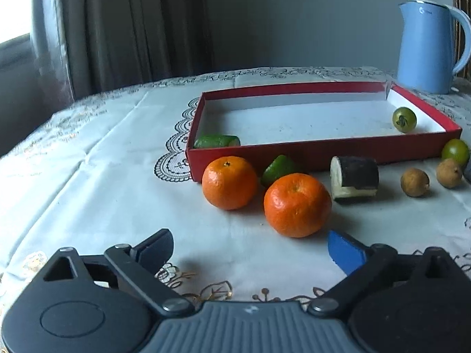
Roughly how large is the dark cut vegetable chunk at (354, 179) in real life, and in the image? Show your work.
True size ≈ 3.2 cm
Edge pixels: (352, 156), (356, 198)
Apparent size = √((356 - 352)² + (198 - 156)²) = 42 px
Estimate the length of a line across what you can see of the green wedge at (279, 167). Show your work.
True size ≈ 2.8 cm
Edge pixels: (261, 177), (293, 161)
Apparent size = √((293 - 261)² + (177 - 161)²) = 36 px
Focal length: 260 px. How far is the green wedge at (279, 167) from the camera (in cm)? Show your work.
Depth = focal length · true size / apparent size = 260 · 2.8 / 36 = 20.2 cm
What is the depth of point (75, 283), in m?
0.060
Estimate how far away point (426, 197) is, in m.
0.186
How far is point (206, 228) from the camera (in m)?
0.179
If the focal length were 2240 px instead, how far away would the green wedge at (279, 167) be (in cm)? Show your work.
Depth = focal length · true size / apparent size = 2240 · 2.8 / 36 = 174.2 cm
